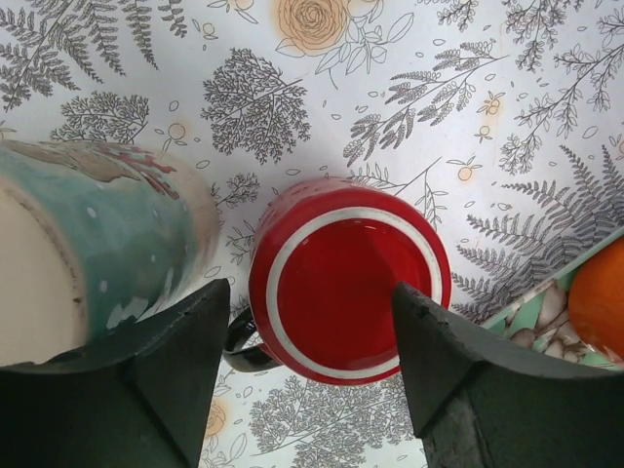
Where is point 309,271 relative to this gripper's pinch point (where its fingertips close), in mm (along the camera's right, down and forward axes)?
(0, -6, -5)

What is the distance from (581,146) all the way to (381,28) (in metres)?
0.143

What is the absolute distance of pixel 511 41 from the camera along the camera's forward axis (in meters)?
0.219

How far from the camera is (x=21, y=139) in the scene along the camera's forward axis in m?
0.205

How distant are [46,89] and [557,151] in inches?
11.69

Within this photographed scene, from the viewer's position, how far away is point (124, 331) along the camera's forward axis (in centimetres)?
8.9

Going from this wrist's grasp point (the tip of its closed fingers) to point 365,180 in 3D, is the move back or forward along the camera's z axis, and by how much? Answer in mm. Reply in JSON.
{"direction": "forward", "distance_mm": 76}

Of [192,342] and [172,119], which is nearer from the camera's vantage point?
[192,342]

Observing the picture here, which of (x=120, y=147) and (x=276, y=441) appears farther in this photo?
(x=276, y=441)

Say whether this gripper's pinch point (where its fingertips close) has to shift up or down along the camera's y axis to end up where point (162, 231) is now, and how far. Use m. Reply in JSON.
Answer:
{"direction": "up", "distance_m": 0.022}

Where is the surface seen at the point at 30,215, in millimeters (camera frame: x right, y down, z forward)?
(-63, -5, 83)

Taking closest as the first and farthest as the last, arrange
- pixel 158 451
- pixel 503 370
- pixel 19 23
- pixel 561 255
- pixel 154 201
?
pixel 503 370 → pixel 158 451 → pixel 154 201 → pixel 19 23 → pixel 561 255

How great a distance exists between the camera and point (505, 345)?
8.4cm

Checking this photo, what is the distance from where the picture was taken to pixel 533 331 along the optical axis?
248mm

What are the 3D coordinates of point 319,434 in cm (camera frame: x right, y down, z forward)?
(0.4, 13.1, 25.2)

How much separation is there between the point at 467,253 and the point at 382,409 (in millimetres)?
117

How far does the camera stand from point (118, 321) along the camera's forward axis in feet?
0.346

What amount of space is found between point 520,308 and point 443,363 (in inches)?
7.39

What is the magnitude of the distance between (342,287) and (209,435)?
0.167 metres

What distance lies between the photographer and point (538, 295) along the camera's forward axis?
0.244 meters

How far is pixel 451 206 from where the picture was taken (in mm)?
233

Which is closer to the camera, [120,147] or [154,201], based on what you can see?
[154,201]

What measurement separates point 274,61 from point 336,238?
0.399 feet

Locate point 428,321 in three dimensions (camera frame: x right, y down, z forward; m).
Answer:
(0.031, 0.022, 0.101)

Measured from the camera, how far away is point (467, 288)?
243 mm

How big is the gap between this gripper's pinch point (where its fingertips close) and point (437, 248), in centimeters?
5.3

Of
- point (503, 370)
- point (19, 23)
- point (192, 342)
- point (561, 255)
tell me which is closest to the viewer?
point (503, 370)
